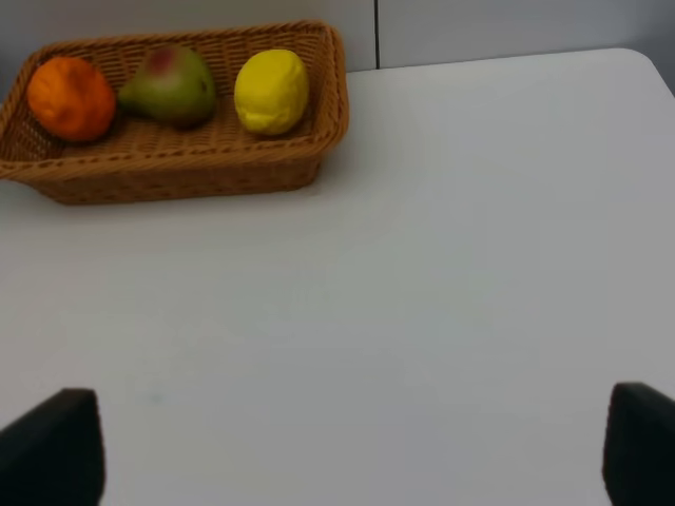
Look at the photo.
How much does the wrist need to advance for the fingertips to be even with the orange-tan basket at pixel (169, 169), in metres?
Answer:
Roughly 0.384 metres ahead of the tips.
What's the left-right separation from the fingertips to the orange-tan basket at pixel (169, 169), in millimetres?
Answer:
132 millimetres to the left, approximately.
